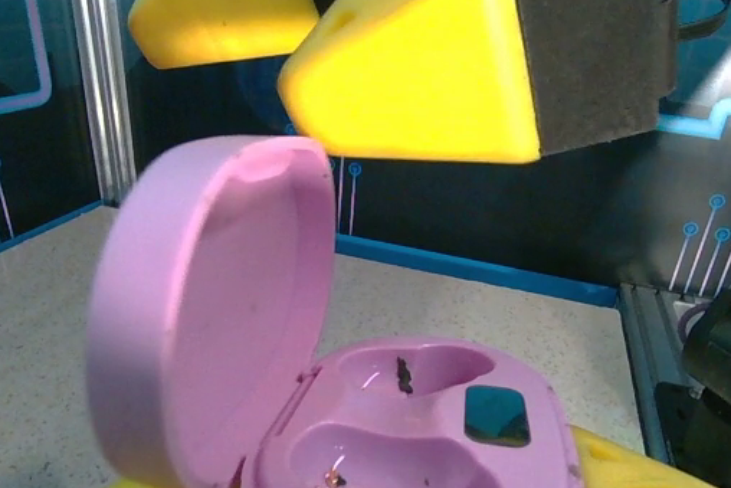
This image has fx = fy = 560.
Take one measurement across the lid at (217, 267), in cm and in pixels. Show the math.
Real size ≈ 3.7 cm
Opposite edges: (159, 485), (252, 137)
Apparent size = √((252 - 159)² + (485 - 137)²) = 360 px
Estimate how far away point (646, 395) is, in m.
0.512
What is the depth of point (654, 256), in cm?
69.6
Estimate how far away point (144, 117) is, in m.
0.791
